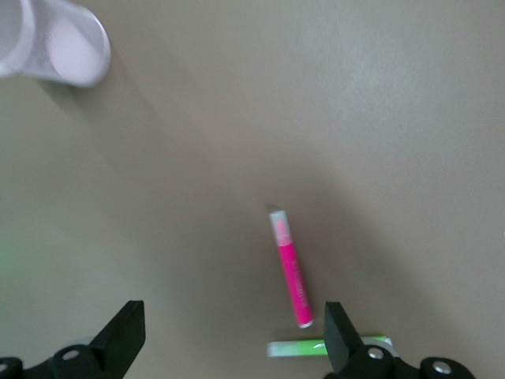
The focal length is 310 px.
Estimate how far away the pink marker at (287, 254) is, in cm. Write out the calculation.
True span ≈ 13.3 cm
Opposite edges: (276, 212), (307, 326)
Span in the image = √((307 - 276)² + (326 - 212)²) = 118 px
Distance from the camera = focal length × true span / span in the image = 310 × 13.3 / 118 = 34.9 cm
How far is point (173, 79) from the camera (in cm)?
32.9
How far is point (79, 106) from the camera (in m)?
0.366
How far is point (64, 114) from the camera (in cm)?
37.3
